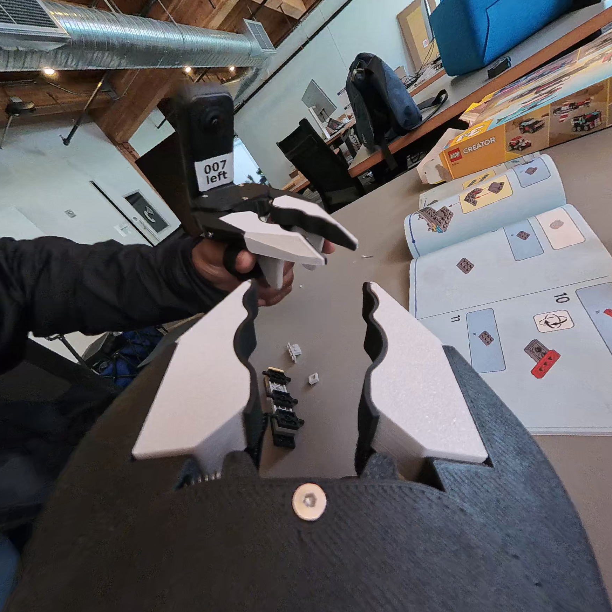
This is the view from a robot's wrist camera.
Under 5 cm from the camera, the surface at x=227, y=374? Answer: no
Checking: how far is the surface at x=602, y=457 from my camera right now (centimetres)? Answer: 11.1 cm
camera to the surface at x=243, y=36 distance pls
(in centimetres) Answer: 452.8 cm
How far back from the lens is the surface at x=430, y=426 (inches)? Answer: 2.7 in
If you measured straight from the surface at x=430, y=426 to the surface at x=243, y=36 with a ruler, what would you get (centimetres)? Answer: 627.2 cm
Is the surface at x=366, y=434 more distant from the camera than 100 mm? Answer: no
